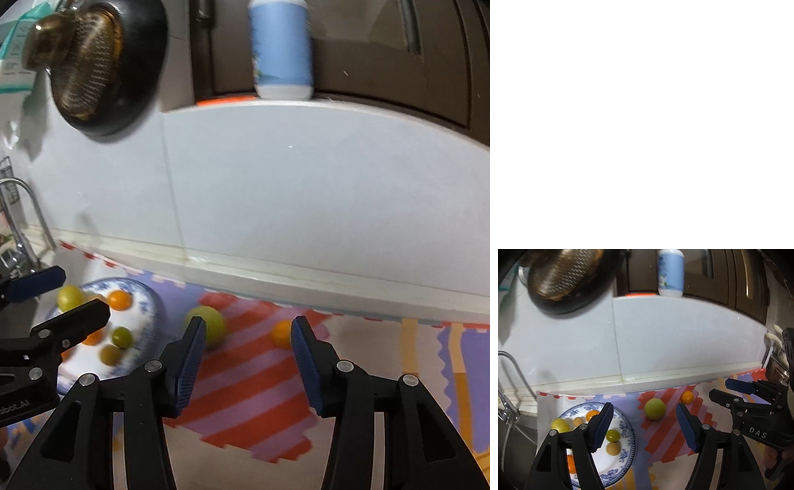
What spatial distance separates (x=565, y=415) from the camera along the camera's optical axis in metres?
0.233

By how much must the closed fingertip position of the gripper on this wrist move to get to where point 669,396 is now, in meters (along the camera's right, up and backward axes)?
(0.066, -0.024, -0.169)

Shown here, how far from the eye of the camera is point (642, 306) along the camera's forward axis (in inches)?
7.75

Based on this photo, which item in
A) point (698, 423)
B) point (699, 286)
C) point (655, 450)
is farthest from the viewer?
point (699, 286)

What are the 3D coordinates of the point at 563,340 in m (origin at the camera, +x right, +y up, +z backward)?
(-0.187, 0.080, -0.204)

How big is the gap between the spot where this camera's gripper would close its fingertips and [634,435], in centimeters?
11.6

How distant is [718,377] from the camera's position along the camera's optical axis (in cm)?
33.3

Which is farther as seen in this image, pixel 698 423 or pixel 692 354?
pixel 692 354

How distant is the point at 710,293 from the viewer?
0.775ft

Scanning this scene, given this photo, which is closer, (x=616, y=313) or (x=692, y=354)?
(x=616, y=313)

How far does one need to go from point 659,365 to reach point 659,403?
98mm

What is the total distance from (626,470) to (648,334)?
0.274 metres

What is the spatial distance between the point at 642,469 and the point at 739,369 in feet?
1.537

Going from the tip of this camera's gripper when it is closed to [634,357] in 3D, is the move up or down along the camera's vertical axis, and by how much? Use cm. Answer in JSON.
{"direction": "up", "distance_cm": 7.5}

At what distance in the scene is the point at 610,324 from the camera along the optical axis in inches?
8.25

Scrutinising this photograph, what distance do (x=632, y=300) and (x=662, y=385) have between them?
0.227 meters

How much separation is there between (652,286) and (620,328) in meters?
0.143

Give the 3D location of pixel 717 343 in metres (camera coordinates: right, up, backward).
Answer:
(0.211, 0.092, -0.272)

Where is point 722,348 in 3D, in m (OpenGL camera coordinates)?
(0.241, 0.080, -0.286)

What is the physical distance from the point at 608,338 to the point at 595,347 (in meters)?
0.036

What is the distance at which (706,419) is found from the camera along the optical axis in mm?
237

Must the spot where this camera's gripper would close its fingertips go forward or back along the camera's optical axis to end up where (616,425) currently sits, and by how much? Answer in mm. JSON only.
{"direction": "forward", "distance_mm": 98}

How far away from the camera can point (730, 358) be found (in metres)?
0.315

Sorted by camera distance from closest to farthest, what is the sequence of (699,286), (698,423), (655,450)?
(698,423) < (655,450) < (699,286)

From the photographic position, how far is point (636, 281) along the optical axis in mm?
209

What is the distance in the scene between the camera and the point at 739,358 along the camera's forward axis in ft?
1.061

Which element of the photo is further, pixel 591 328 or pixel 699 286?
pixel 699 286
